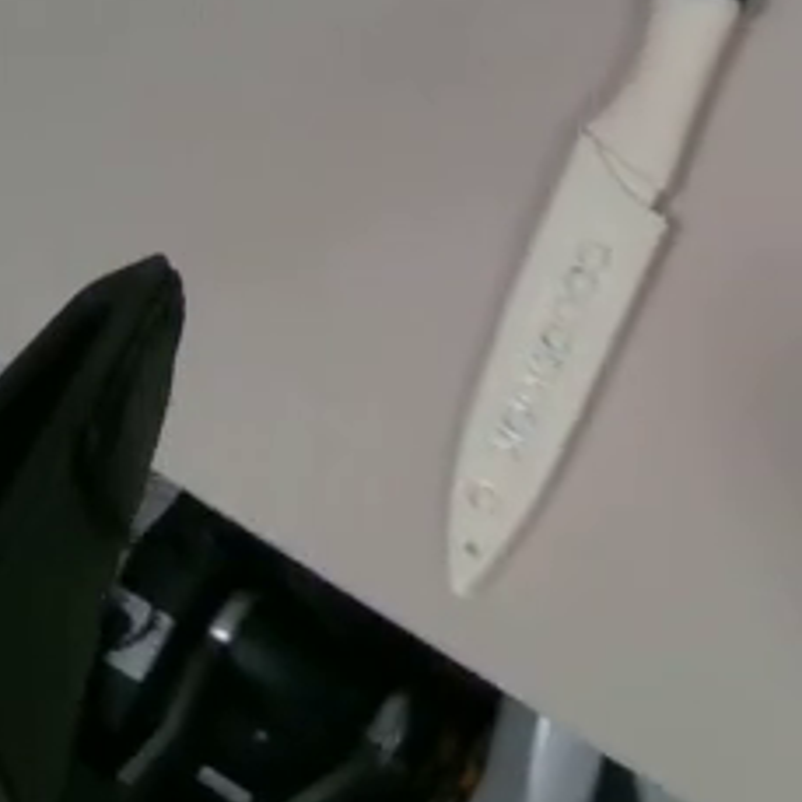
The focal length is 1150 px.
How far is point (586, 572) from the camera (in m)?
0.259
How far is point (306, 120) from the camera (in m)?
0.263
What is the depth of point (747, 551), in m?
0.253
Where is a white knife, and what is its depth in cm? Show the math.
Pixel: (600, 232)
Opposite edges: (568, 162), (662, 201)
Span in pixels = √((662 − 568)² + (201 − 162)²) = 102 px
Physical span ≈ 2.2 cm
Depth = focal length × physical span ÷ span in pixels = 1150 × 2.2 ÷ 102 = 24.8 cm
